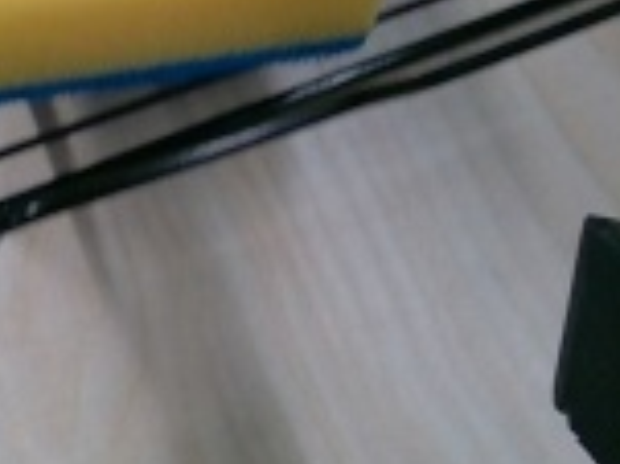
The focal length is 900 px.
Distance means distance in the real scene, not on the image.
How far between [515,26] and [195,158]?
0.254 feet

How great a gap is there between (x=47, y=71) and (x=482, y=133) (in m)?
0.098

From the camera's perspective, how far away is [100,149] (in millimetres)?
183

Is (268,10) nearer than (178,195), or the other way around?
(268,10)

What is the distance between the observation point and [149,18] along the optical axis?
12.7 cm

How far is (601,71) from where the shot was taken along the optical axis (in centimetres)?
20.4

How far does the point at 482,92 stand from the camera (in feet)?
0.654

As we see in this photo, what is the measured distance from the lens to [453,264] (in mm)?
189

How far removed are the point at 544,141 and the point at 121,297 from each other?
0.094 meters

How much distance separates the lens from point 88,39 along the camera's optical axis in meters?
0.129

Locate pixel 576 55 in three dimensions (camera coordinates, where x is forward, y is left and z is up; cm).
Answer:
(20.5, -5.6, 3.8)

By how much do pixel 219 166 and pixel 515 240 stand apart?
2.42 inches

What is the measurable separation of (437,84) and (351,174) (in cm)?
2.8

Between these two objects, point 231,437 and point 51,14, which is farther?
point 231,437

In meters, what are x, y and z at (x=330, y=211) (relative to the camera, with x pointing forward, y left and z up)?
(0.187, -0.003, 0.004)

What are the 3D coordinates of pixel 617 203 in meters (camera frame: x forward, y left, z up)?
(0.197, -0.061, 0.006)

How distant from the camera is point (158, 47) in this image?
136 millimetres

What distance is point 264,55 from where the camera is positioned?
0.485 feet

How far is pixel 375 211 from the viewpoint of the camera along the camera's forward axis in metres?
0.189
